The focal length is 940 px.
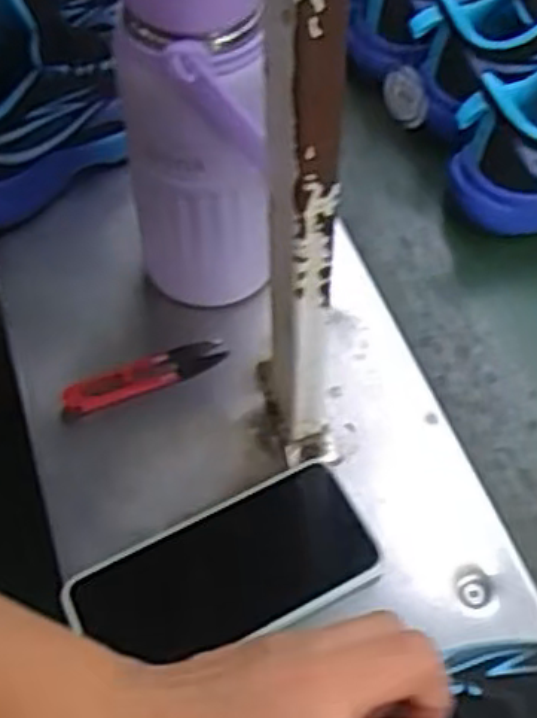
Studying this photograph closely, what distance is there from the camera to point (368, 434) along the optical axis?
0.568 meters

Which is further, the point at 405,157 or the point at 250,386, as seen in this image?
the point at 405,157

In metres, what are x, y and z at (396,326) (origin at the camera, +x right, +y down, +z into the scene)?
(0.087, -0.022, 0.628)

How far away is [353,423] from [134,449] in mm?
133

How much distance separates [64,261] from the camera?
682mm

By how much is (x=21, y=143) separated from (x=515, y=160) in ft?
1.102

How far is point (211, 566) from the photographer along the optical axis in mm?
517

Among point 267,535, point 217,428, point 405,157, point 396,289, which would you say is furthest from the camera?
point 405,157

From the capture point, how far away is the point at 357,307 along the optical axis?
625 mm

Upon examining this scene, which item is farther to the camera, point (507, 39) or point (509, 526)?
point (507, 39)

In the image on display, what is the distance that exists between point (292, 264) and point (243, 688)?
18.5 cm

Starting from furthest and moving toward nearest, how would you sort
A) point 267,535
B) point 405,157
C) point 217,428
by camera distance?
point 405,157
point 217,428
point 267,535

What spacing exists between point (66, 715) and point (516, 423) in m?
0.361

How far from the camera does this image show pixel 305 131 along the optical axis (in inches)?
14.09

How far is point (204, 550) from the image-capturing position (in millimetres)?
521

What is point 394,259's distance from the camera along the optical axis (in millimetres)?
675

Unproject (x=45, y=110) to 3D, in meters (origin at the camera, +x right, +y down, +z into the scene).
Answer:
(-0.147, -0.165, 0.629)

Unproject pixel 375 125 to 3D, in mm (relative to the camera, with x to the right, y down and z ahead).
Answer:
(90, -195, 773)

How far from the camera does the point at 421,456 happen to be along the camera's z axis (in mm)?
560

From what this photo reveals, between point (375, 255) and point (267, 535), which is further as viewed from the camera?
point (375, 255)

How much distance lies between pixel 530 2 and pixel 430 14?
0.074m

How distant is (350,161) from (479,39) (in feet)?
0.488

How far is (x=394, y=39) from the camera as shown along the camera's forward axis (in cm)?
73.6
